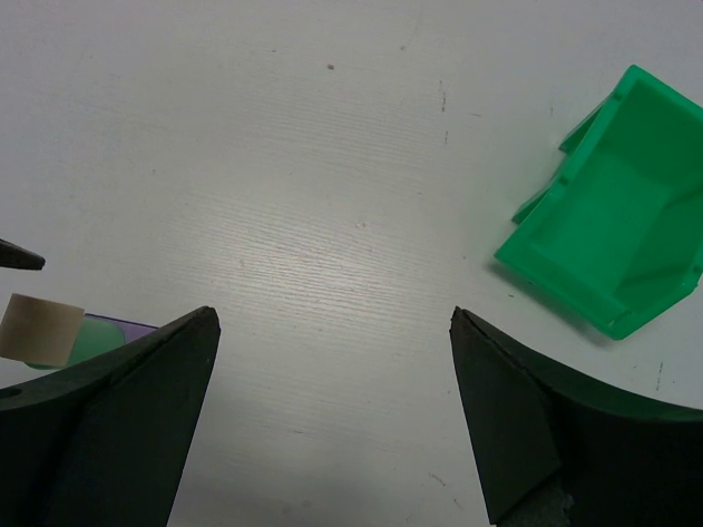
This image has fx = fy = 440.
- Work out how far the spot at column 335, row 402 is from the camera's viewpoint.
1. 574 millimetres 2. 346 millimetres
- 2.
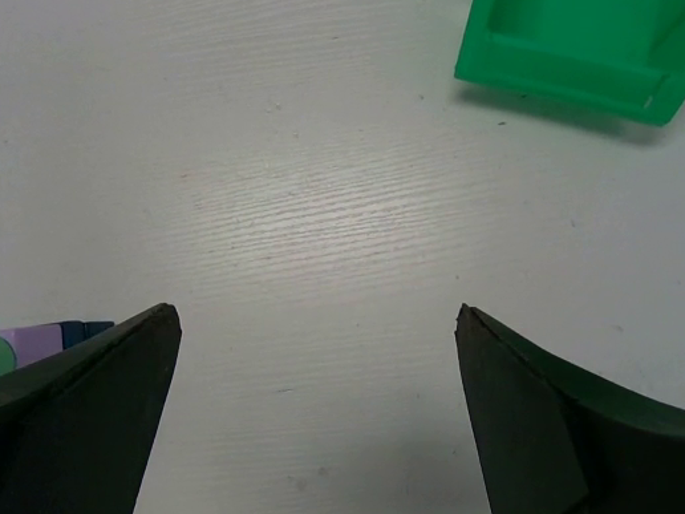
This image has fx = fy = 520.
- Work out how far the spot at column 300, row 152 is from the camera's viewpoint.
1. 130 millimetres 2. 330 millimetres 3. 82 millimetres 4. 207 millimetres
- 2.
